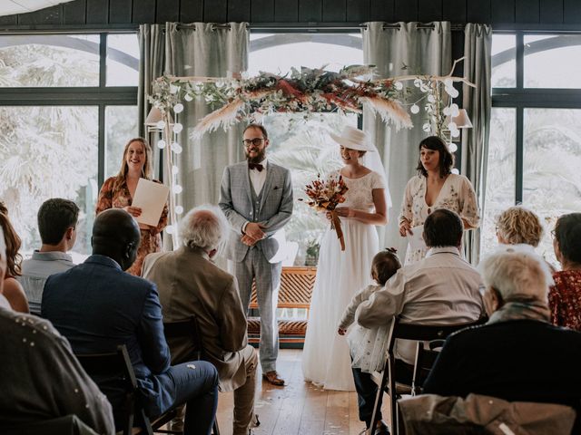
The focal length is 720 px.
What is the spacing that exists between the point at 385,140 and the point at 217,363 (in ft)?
12.9

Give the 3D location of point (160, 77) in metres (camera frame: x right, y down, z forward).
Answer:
(-1.17, -1.26, 6.51)

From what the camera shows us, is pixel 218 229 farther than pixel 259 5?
No

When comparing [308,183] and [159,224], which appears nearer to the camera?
[159,224]

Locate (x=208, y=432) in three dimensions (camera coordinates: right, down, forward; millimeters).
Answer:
(-352, 924, 3096)

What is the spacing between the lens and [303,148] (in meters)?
6.99

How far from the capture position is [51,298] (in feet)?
8.42

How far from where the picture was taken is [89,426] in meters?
1.75

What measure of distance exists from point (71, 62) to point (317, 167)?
8.75 ft

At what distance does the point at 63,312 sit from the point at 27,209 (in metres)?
5.06

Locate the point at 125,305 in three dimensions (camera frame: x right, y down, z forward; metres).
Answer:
(-0.57, 0.31, 2.52)

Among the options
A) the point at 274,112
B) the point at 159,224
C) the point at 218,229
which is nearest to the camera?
the point at 218,229

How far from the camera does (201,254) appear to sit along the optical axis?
10.8 feet

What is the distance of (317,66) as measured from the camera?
6922 mm

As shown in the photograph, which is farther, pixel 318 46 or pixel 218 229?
pixel 318 46

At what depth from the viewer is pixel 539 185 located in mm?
6988

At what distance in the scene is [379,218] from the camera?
16.7ft

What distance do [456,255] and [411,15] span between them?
413cm

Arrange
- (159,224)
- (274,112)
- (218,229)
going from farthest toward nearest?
1. (274,112)
2. (159,224)
3. (218,229)

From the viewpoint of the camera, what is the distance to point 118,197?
5121 mm

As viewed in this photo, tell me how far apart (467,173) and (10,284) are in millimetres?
4907

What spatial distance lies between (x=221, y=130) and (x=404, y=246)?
80.3 inches

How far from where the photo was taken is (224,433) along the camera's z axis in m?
4.00
